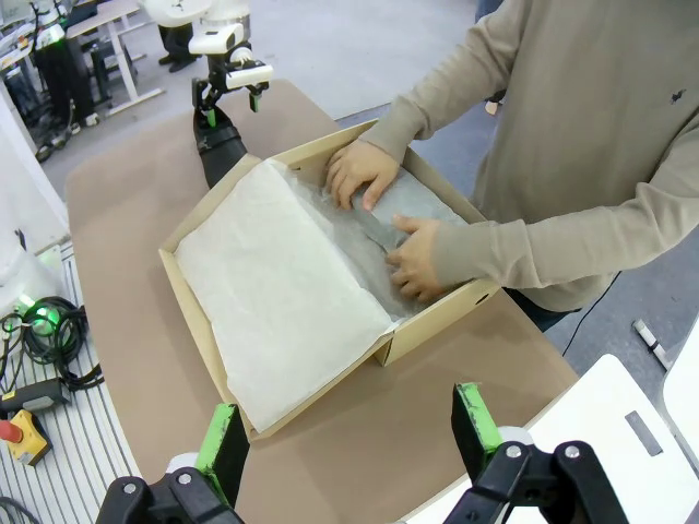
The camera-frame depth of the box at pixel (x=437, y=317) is 0.473 m.
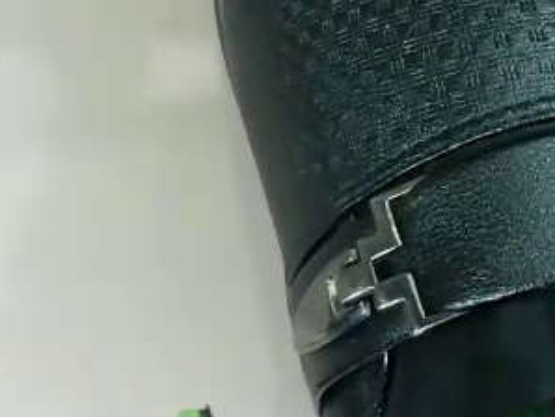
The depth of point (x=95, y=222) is 0.172 m.
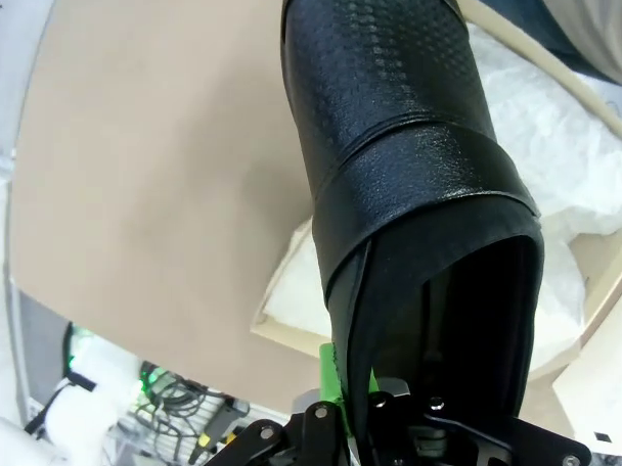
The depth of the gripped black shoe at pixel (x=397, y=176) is 0.092 m.
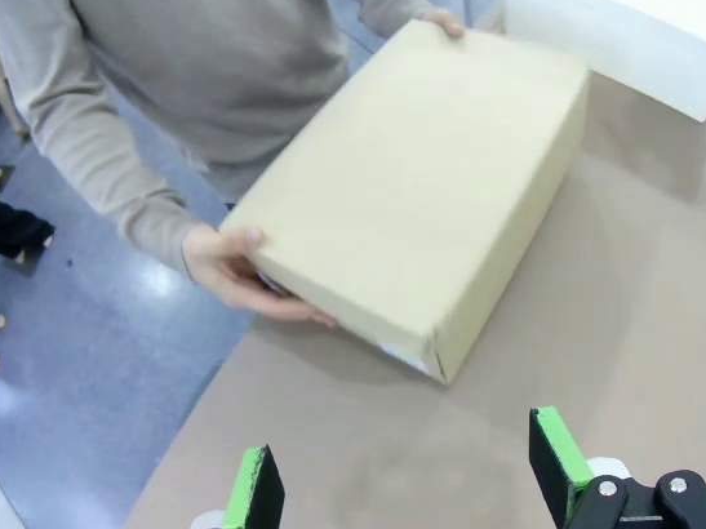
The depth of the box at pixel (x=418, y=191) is 0.375 m.
